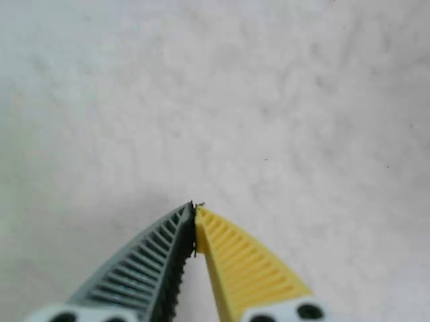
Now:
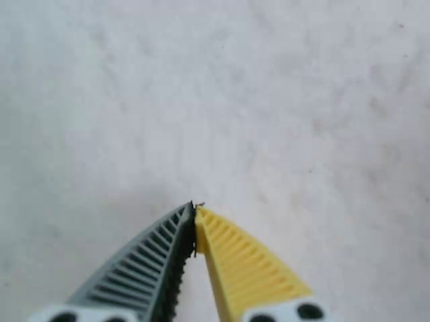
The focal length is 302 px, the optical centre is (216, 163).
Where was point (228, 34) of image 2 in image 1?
[167, 43]
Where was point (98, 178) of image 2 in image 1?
[62, 206]
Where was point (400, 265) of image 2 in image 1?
[371, 241]
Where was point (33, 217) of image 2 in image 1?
[6, 256]
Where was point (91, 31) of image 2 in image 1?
[34, 64]
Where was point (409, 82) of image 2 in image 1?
[350, 58]
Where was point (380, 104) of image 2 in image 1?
[325, 85]
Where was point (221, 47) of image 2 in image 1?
[162, 57]
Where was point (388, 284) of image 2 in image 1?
[363, 261]
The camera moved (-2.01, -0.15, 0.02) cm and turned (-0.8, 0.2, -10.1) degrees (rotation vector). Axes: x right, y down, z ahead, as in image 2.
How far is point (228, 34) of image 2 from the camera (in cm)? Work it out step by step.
Match in image 1: (167, 43)
Lens distortion: small
Corrected for the turn = (167, 43) rotated by (0.8, -0.2, 10.1) degrees = (188, 31)
Shift in x = 188 - 228 = -40 px
Pixels from centre = 188 - 216 = -28 px
Depth = (focal length × move right - pixels from centre × move ahead) / shift = (302 × (-2.01) - (-28) × 0.02) / (-40) = (-607.02 - (-0.56)) / (-40) = -606.46 / (-40) = 15.2 cm
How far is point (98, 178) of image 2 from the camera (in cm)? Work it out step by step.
Match in image 1: (62, 206)
Lens distortion: small
Corrected for the turn = (62, 206) rotated by (0.8, -0.2, 10.1) degrees = (56, 174)
Shift in x = 56 - 98 = -42 px
Pixels from centre = 56 - 216 = -160 px
Depth = (focal length × move right - pixels from centre × move ahead) / shift = (302 × (-2.01) - (-160) × 0.02) / (-42) = (-607.02 - (-3.2)) / (-42) = -603.82 / (-42) = 14.4 cm
